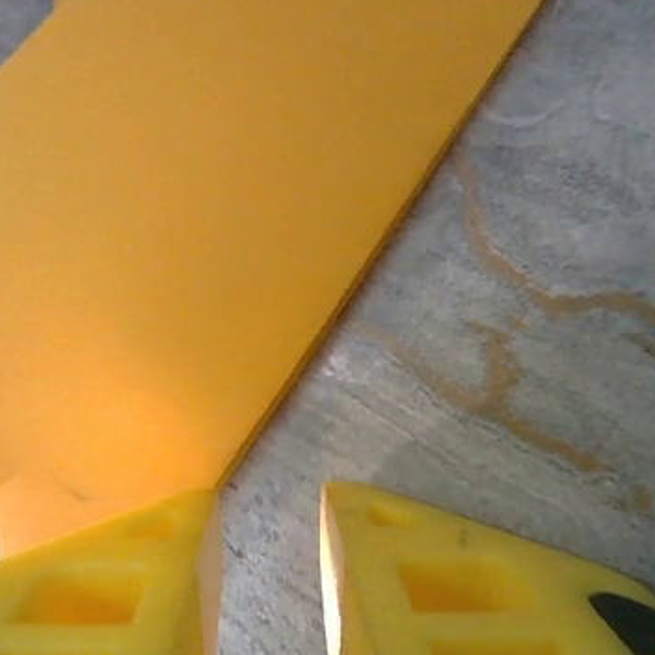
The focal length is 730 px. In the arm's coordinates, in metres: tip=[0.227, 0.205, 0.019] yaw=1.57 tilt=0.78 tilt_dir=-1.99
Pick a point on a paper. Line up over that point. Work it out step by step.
Paper: pixel (281, 77)
Spot straight below the gripper: (304, 500)
Error right in the picture ≈ 0.004 m
Error up in the picture ≈ 0.056 m
Picture right, in the arm's axes = (cos(yaw), sin(yaw)) = (cos(1.57), sin(1.57)) = (0.001, 1.000)
Picture up, in the arm's axes = (-sin(yaw), cos(yaw)) = (-1.000, 0.001)
Move = error right · picture right + error up · picture up = 0.004 · (0.001, 1.000) + 0.056 · (-1.000, 0.001) = (-0.056, 0.004) m
New position = tip + move = (0.227, 0.205) + (-0.056, 0.004) = (0.171, 0.209) m
Length of the move = √((-0.056)² + 0.004²) = 0.056 m
Already lined up (within 0.02 m)? 0.056 ≥ 0.02, so no
